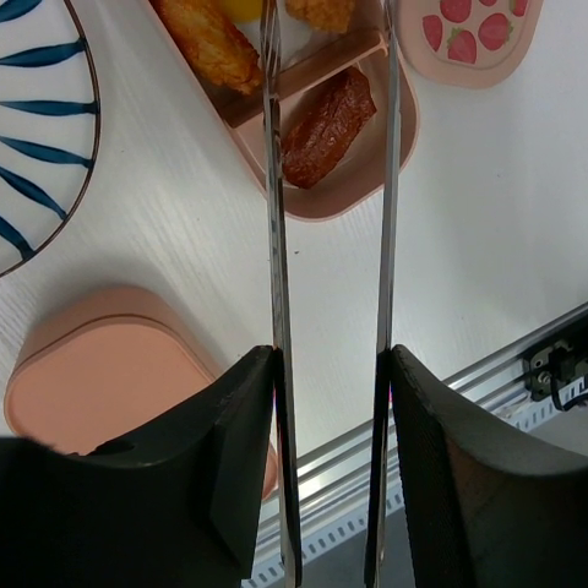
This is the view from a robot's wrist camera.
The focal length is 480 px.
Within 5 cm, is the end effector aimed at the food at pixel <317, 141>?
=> Yes.
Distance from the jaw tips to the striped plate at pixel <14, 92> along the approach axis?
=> 13.6 cm.
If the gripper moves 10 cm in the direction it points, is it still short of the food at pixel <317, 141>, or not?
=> Yes.
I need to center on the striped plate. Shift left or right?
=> Left.
